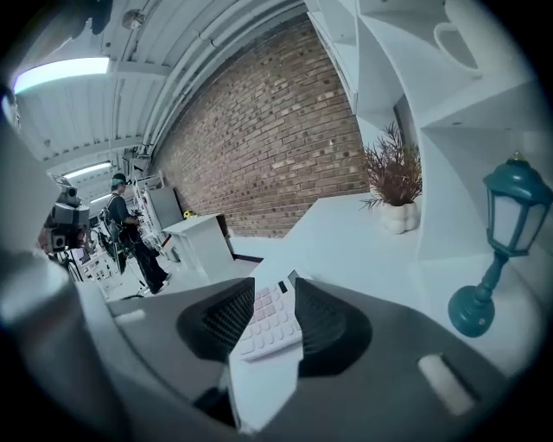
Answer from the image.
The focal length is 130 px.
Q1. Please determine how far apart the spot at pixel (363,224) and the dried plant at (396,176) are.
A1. 8.1 in

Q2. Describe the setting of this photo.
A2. It is an indoor workspace with a white counter, shelves and a person standing in the background.

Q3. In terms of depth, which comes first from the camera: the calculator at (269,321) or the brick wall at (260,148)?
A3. The calculator

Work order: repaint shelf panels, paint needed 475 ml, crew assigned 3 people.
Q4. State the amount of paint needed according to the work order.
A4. The work order calls for 475 ml of paint.

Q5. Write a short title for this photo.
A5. Gripper Reaching Over a White Counter

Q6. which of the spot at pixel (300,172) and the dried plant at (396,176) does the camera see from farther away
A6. The spot at pixel (300,172)

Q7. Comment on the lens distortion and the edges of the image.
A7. The view has strong fisheye distortion, with dark rounded corners around the frame.

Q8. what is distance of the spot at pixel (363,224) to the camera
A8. 16.2 in

